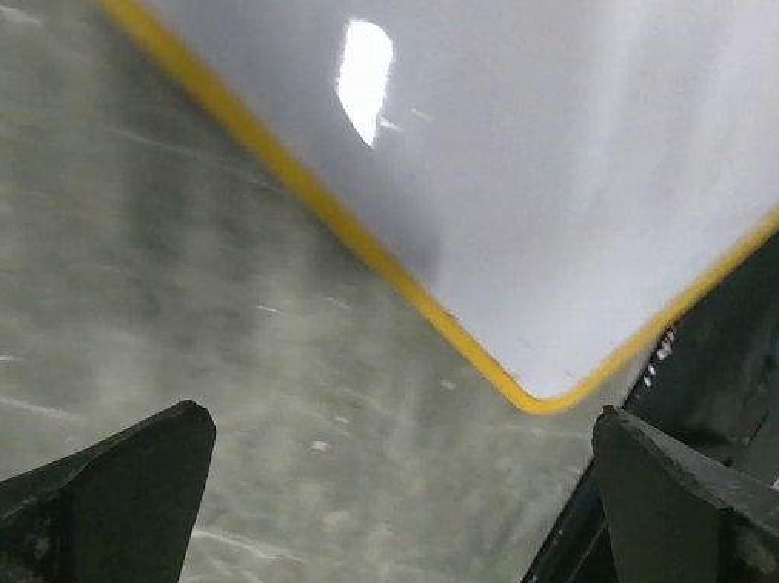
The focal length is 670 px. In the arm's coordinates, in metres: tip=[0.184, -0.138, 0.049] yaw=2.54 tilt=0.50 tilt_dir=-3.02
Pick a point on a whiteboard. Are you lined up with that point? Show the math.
Whiteboard: pixel (551, 131)
Going straight down, the gripper lands at: (342, 316)
Error right in the picture ≈ 0.060 m
Error up in the picture ≈ 0.046 m
Picture right, in the arm's axes = (cos(yaw), sin(yaw)) = (cos(2.54), sin(2.54)) = (-0.824, 0.566)
Picture up, in the arm's axes = (-sin(yaw), cos(yaw)) = (-0.566, -0.824)
Move = error right × picture right + error up × picture up = 0.060 × (-0.824, 0.566) + 0.046 × (-0.566, -0.824) = (-0.075, -0.004) m
Target = tip + move = (0.184, -0.138) + (-0.075, -0.004) = (0.109, -0.142) m
Distance to move = √((-0.075)² + (-0.004)²) = 0.075 m
Lined up (within 0.02 m)? 0.075 ≥ 0.02, so no
